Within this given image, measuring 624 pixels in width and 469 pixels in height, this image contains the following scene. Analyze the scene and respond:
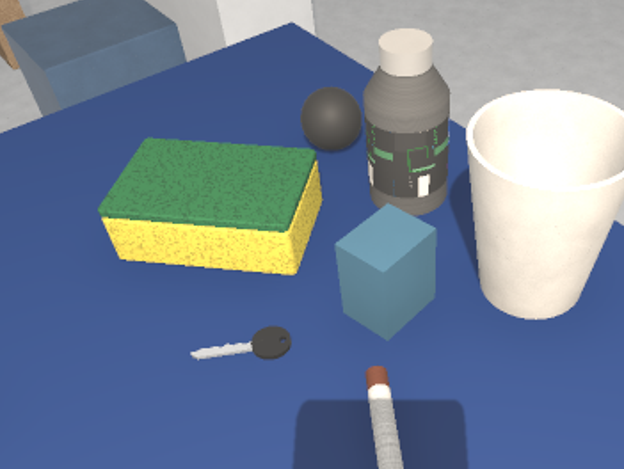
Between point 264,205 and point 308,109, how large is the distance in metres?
0.108

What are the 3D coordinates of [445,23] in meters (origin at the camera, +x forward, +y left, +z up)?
(2.620, -0.498, 0.770)

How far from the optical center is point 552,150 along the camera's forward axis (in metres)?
0.370

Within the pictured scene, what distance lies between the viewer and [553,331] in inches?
14.19

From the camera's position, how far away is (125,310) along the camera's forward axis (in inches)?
16.17

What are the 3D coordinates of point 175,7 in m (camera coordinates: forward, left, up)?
(1.829, 0.326, 0.547)

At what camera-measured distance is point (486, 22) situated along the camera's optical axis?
102.45 inches

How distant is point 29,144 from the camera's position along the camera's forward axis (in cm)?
55.2

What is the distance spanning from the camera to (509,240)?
1.087 feet

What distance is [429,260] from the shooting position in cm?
36.5

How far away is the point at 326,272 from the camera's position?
0.415 metres

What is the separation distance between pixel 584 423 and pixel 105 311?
0.887 ft

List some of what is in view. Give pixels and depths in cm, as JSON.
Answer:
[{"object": "bottle", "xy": [408, 125], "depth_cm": 40.1}, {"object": "cup", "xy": [543, 222], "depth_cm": 31.2}, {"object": "block", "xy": [386, 270], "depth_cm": 33.7}, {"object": "key", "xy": [260, 345], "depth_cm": 37.4}]
